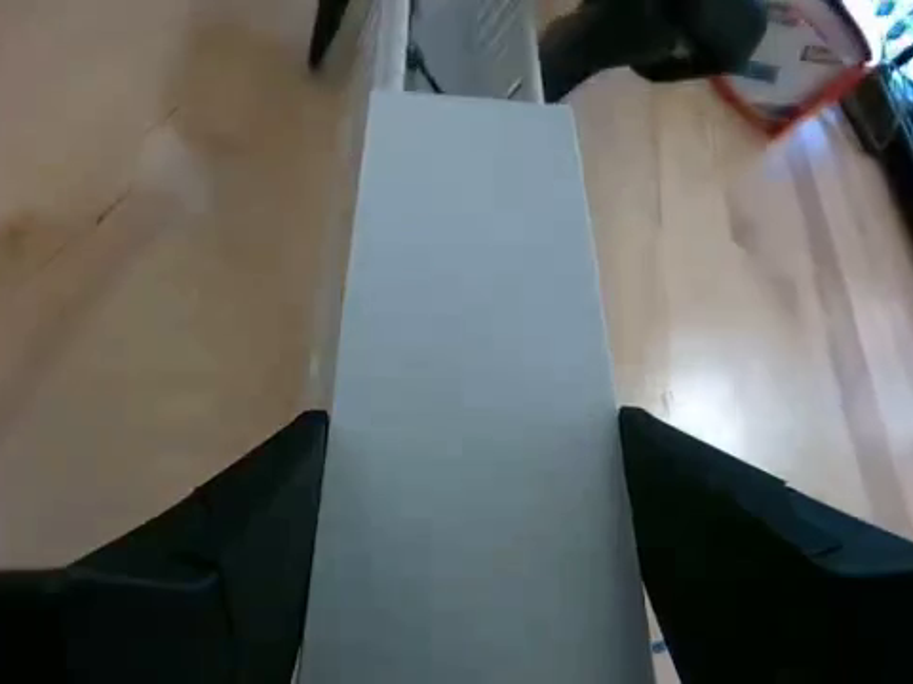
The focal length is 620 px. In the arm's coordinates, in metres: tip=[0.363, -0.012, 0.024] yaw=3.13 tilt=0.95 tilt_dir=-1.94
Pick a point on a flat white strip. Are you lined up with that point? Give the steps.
Flat white strip: at (470, 361)
Spot straight below the gripper: (492, 447)
Gap right in the image: about -0.010 m
Gap up in the image: about 0.009 m
Image right, in the arm's axes = (cos(yaw), sin(yaw)) = (cos(3.13), sin(3.13)) = (-1.000, 0.012)
Image up, in the arm's axes = (-sin(yaw), cos(yaw)) = (-0.012, -1.000)
Move = gap right * image right + gap up * image up = -0.010 * (-1.000, 0.012) + 0.009 * (-0.012, -1.000) = (0.010, -0.009) m
Target = tip + move = (0.363, -0.012) + (0.010, -0.009) = (0.373, -0.021) m
Distance to move = sqrt(0.010^2 + (-0.009)^2) = 0.013 m
Lined up (within 0.02 m)? 0.013 < 0.02, so yes
